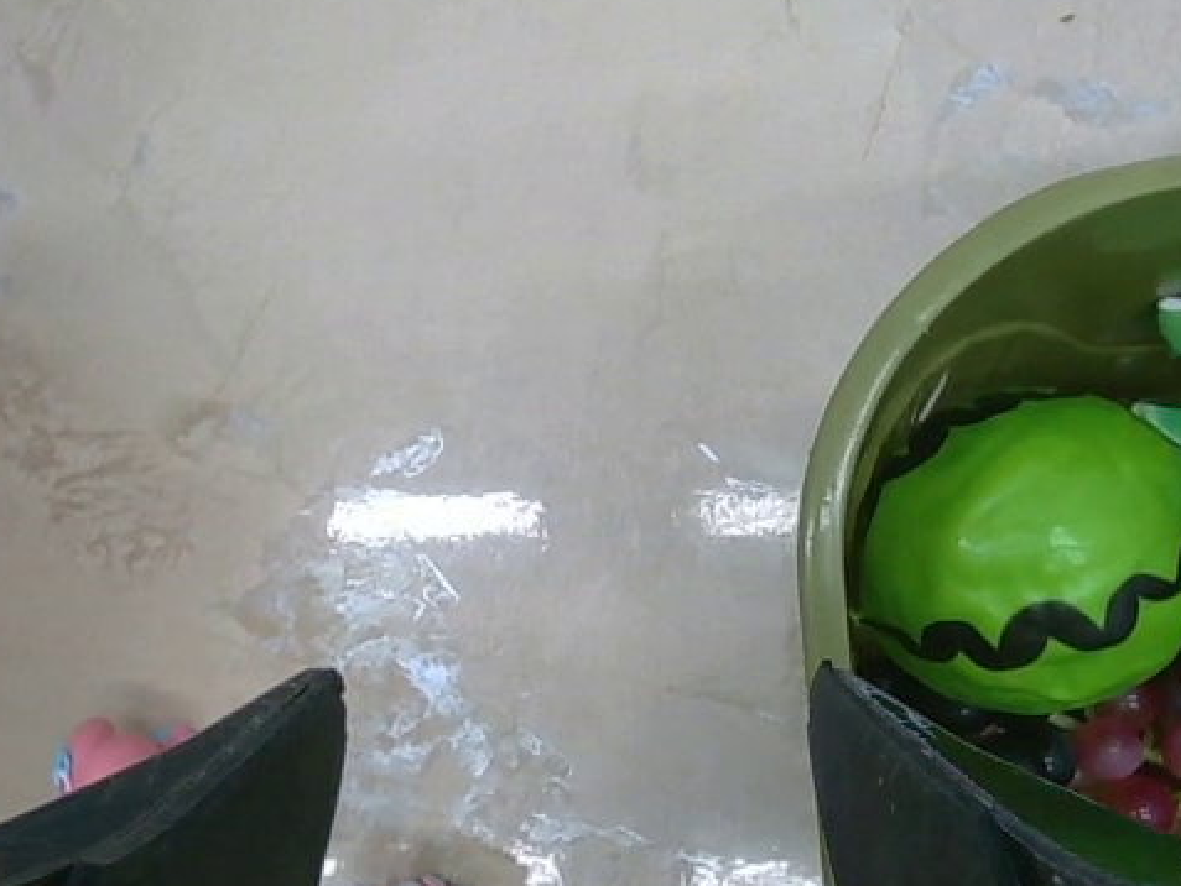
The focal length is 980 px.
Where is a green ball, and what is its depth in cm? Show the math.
Pixel: (1038, 555)
Endpoints: (1036, 399), (1036, 713)
Size in the image = 713 − 399 = 314 px
Physical size ≈ 7.4 cm
Depth = focal length × physical size / size in the image = 980 × 7.4 / 314 = 23.1 cm
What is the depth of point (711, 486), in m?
0.363
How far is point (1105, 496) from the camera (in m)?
0.211
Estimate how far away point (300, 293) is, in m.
0.404
